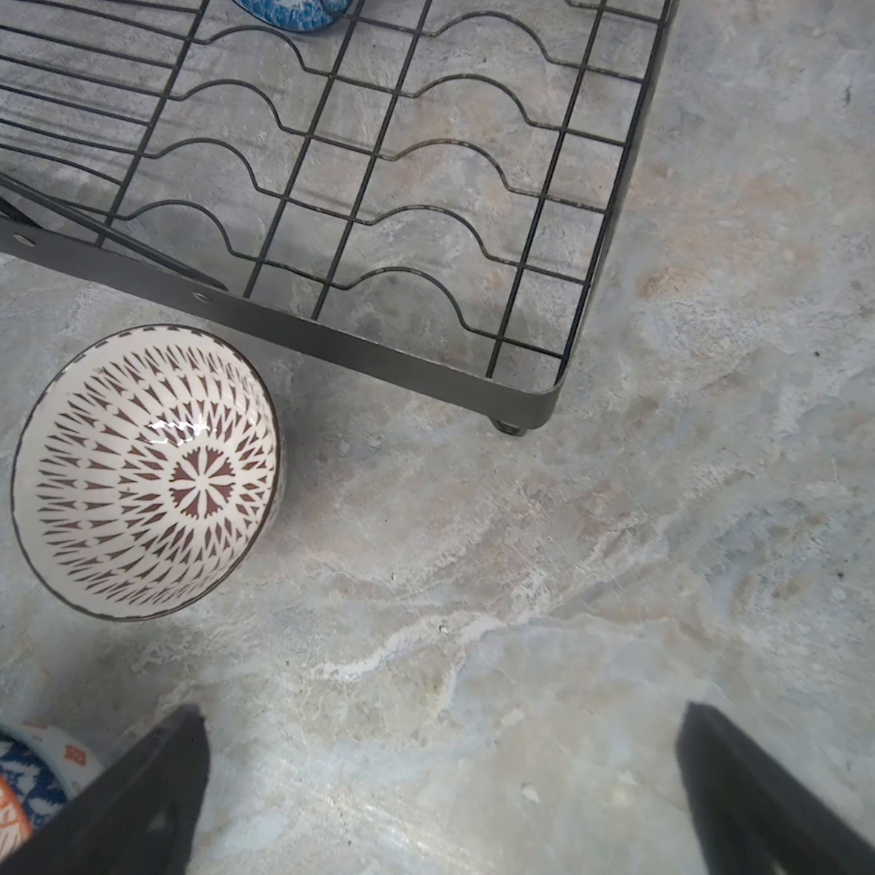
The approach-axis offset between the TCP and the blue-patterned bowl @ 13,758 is 5.6 centimetres.
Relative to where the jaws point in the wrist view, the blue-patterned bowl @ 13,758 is 9.2 centimetres down.
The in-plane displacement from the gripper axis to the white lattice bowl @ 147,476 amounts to 14.4 centimetres to the left and 3.6 centimetres down.
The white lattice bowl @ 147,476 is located 21.5 centimetres from the end effector's fingertips.
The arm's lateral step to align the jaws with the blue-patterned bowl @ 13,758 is 15.8 centimetres to the left.
